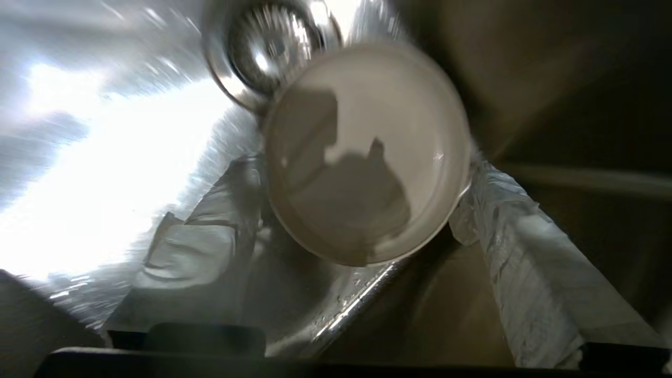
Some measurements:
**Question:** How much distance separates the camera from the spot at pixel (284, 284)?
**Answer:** Somewhere near 334 millimetres.

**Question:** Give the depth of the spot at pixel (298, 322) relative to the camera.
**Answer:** 340 millimetres.

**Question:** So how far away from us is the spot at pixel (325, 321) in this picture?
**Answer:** The depth is 349 millimetres.

